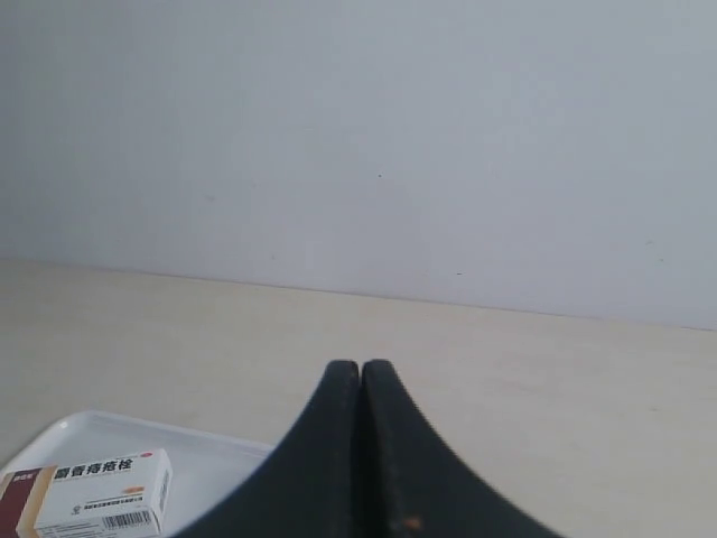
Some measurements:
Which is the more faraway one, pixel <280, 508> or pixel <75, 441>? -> pixel <75, 441>
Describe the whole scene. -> A plain pale beige surface stretches back to a blank grey wall. At the lower left, a light-coloured tray holds a small white and brown box with Chinese characters and a barcode. The dark fingers of a gripper point up from the bottom centre, and the rest of the surface is empty.
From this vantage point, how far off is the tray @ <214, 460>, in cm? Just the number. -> 49
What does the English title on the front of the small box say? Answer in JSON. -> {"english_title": null, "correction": "The large title on the box is in Chinese characters, not English."}
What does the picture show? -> A dark gripper reaches over a pale beige surface, with a small printed box in a whitish tray at the lower left.
